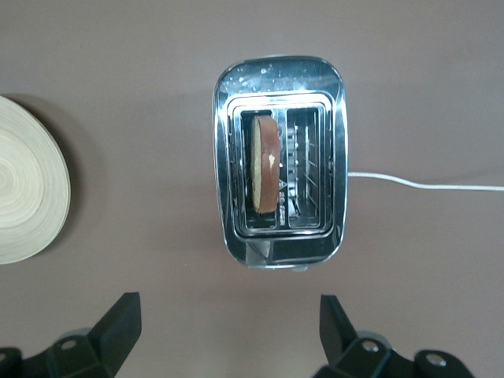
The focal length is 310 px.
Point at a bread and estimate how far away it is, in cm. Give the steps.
Position in the image: (264, 151)
Opposite edges: (264, 212), (266, 116)
Size in the image = sqrt((266 - 264)^2 + (212 - 116)^2) = 96 px
True size: about 10.0 cm
Distance from the camera = focal length * true size / size in the image = 310 * 10.0 / 96 = 32.3 cm
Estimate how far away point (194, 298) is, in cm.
58.7
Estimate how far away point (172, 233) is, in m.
0.564
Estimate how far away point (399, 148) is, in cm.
52.5
